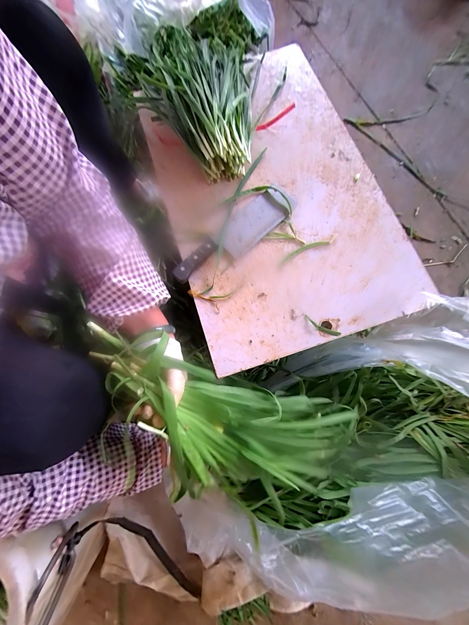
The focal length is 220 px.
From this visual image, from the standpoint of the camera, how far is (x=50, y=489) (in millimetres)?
288

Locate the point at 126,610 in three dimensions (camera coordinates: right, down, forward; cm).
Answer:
(-28.7, 79.1, 58.9)

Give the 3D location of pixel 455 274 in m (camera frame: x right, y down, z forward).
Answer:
(0.719, -0.125, 0.721)

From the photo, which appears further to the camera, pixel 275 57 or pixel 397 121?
pixel 397 121

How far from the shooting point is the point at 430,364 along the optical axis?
1.234 ft

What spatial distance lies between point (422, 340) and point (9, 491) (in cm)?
57.5

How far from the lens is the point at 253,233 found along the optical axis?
417 mm

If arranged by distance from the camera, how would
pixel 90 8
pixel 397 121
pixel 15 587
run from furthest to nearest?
pixel 397 121 > pixel 90 8 > pixel 15 587

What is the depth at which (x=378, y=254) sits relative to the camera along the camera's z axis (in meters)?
0.402

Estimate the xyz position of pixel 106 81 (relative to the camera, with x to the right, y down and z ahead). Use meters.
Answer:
(-0.429, -0.777, 0.746)

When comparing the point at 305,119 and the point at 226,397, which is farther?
the point at 305,119

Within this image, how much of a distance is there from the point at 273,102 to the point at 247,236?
33.2cm

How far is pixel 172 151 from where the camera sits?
46.9 cm

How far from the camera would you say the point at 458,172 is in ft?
2.586

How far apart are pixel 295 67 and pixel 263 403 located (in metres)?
0.716

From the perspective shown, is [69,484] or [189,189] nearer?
[69,484]

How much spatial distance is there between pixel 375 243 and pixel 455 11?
131.0cm

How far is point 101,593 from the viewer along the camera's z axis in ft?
1.982

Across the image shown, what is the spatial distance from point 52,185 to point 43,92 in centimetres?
8.7

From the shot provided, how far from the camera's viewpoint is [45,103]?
0.765ft

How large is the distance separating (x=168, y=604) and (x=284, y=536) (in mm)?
602

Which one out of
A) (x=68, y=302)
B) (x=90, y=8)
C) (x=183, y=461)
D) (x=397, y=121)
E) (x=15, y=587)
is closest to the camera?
(x=183, y=461)

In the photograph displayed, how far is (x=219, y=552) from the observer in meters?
0.522
